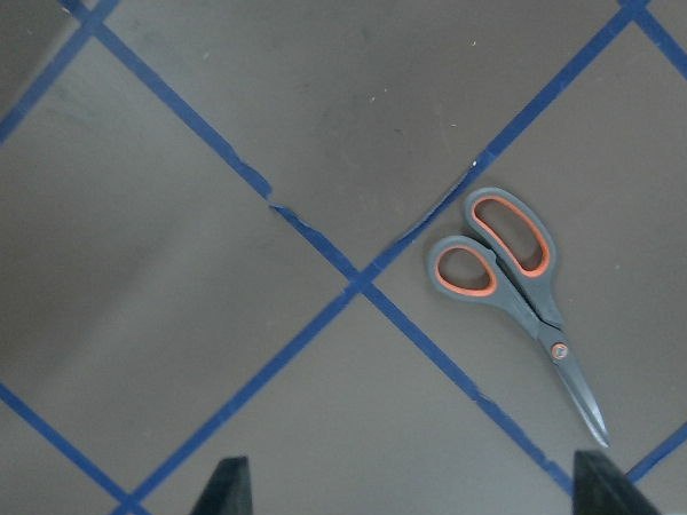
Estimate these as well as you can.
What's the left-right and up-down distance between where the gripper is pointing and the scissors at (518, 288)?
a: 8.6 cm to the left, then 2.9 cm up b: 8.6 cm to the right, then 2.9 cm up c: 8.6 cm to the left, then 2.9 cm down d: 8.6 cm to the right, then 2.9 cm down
b
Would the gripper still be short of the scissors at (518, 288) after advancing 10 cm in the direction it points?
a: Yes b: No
a
